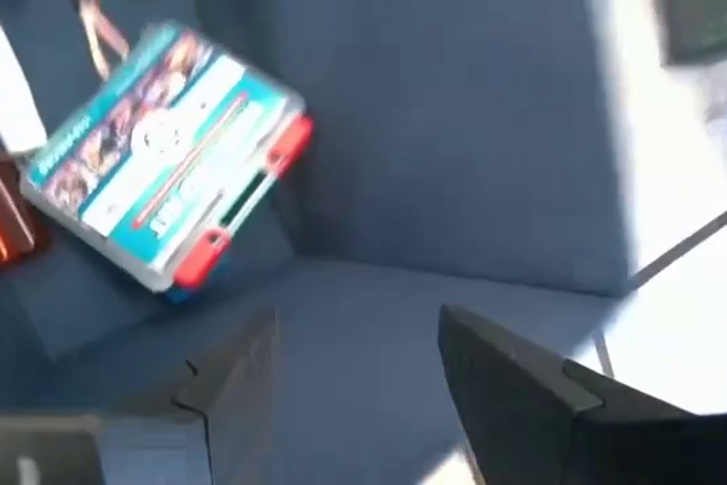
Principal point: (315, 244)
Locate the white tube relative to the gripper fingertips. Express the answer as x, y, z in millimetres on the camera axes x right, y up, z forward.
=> (-212, 122, 166)
